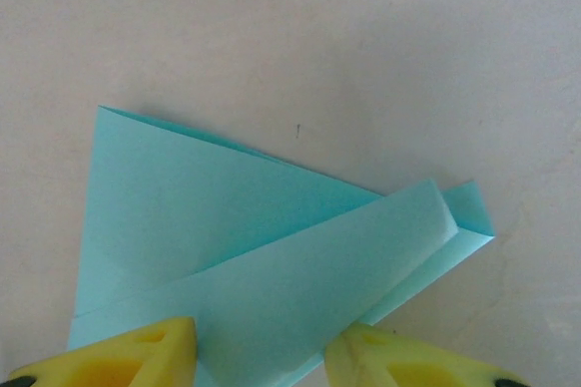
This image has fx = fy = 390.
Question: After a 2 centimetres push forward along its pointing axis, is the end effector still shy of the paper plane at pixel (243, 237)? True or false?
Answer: False.

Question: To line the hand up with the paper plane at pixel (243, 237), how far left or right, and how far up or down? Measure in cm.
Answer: 0.5 centimetres to the left, then 2.2 centimetres up.

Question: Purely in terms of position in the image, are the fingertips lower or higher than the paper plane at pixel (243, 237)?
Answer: Lower.

